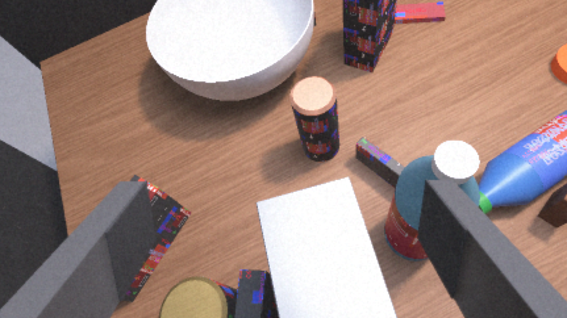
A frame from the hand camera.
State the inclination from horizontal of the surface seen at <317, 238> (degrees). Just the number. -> 0
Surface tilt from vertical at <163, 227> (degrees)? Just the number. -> 0
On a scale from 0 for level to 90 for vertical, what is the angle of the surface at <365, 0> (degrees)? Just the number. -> 90
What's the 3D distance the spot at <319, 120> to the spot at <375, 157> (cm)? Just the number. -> 10
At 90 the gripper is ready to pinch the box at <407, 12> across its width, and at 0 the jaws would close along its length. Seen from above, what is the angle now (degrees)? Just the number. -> 4
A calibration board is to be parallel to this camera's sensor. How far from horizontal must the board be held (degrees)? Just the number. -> 27
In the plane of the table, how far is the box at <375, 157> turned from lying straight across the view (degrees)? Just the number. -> 46
